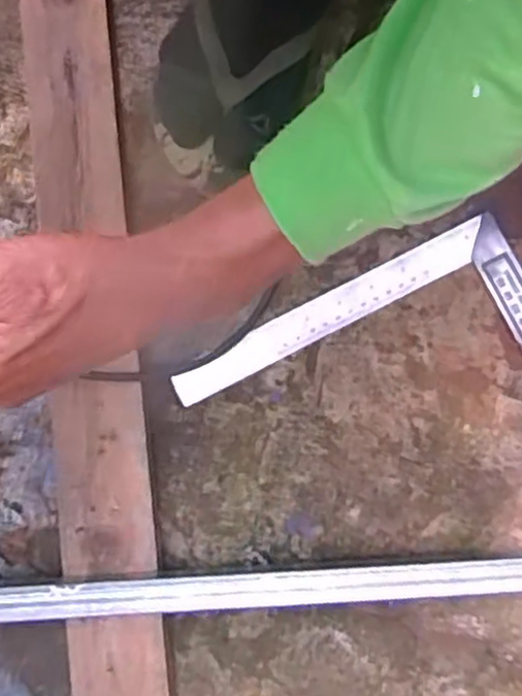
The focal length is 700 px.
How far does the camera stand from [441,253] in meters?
0.481

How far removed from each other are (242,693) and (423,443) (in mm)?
195

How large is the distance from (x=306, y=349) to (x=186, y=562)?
0.160 m

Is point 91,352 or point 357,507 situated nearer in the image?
point 91,352

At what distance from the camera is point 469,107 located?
25.4 centimetres

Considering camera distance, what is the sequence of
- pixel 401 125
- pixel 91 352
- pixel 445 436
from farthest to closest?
1. pixel 445 436
2. pixel 91 352
3. pixel 401 125

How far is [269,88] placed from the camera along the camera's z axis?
460 millimetres

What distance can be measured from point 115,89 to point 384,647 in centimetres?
42.3

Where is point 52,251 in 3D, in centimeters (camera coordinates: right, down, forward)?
(-7.6, -3.8, 26.6)

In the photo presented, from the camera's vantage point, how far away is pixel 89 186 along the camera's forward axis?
497 mm

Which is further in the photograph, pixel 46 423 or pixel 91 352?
pixel 46 423

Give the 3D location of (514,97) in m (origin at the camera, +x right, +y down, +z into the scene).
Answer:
(0.097, -0.096, 0.249)

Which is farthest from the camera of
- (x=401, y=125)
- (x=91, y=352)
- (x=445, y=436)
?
(x=445, y=436)

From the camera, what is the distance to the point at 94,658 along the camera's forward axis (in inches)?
19.01

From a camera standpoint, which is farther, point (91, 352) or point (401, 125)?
point (91, 352)

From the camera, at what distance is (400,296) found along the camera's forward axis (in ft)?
1.591

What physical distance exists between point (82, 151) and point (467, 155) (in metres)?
0.321

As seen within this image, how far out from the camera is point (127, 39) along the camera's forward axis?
51.7 centimetres

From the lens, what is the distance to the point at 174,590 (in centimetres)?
45.8

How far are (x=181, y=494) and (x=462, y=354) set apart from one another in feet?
0.702

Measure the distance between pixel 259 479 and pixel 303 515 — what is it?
0.038m

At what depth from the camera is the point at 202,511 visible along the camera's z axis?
49.5 cm

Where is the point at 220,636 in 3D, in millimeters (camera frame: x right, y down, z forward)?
(-23, 183, 490)
